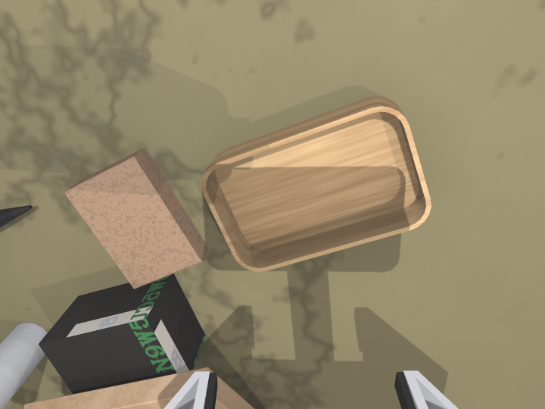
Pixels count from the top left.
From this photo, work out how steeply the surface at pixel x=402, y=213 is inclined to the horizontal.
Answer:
About 90 degrees.
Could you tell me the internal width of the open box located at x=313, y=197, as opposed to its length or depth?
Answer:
About 5.6 cm.
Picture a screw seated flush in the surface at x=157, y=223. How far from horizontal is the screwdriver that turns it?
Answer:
About 90 degrees.
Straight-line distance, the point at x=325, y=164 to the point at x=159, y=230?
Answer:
About 9.0 cm.
